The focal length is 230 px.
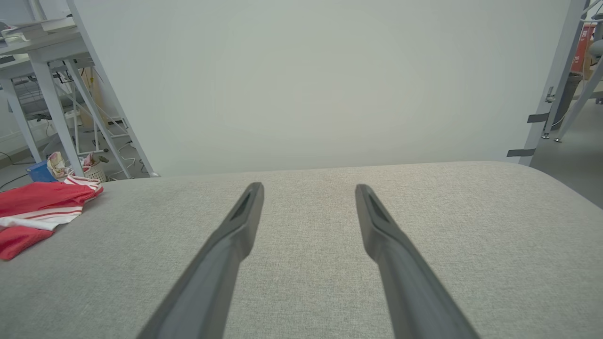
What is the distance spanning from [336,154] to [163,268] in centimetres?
50.8

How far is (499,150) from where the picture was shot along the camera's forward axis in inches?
23.06

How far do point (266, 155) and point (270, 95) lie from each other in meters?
0.188

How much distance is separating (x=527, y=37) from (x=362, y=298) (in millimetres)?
625

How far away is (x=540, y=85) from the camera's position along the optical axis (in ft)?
1.633

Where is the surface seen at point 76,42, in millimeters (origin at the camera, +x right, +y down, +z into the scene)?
(-842, -471, 828)

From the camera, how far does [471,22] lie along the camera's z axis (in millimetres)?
470

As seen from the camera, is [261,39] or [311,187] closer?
[311,187]

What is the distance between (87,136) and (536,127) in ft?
10.309

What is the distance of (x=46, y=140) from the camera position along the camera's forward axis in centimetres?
220.4

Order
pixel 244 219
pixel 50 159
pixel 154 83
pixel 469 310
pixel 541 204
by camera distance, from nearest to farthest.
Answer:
pixel 244 219
pixel 469 310
pixel 541 204
pixel 154 83
pixel 50 159

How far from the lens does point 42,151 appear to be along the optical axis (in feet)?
6.751

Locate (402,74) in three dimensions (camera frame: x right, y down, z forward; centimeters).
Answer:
(23.9, -22.1, 54.4)

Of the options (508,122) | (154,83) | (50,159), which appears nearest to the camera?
(508,122)

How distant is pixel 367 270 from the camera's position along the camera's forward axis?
0.246 meters

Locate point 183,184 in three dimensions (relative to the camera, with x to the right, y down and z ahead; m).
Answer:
(-0.247, 0.036, 0.487)

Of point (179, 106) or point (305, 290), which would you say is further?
point (179, 106)

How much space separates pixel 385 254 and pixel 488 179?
41.5 cm

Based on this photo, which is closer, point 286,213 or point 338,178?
point 286,213

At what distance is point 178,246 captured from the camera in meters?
0.314

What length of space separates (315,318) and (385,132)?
1.694 ft

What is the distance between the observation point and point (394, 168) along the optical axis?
454mm

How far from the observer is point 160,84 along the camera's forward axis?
26.73 inches
